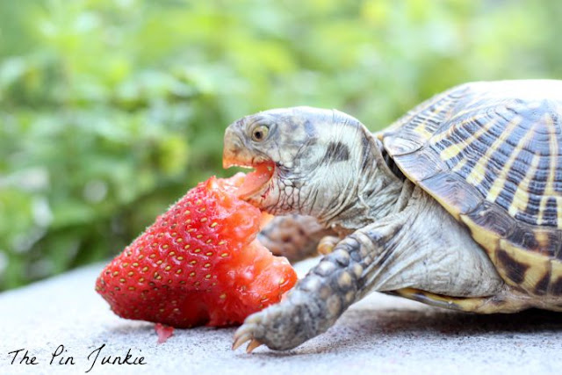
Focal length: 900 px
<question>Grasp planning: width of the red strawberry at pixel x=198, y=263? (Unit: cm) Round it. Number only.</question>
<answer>3</answer>
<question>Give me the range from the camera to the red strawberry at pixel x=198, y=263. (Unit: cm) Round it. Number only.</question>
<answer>17</answer>
